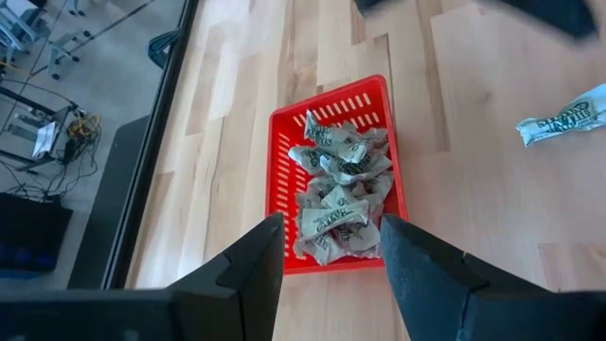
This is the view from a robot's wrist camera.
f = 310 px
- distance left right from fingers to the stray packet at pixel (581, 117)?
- right by 18.2 centimeters
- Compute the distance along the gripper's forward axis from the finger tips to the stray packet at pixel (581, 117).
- 11.6 centimeters
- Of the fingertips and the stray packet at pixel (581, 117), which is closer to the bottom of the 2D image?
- the fingertips
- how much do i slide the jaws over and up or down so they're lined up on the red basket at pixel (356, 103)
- right by 3.5 centimeters / up by 2.0 centimeters
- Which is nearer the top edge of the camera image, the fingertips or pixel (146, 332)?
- the fingertips
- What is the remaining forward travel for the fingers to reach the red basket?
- 18.4 centimeters
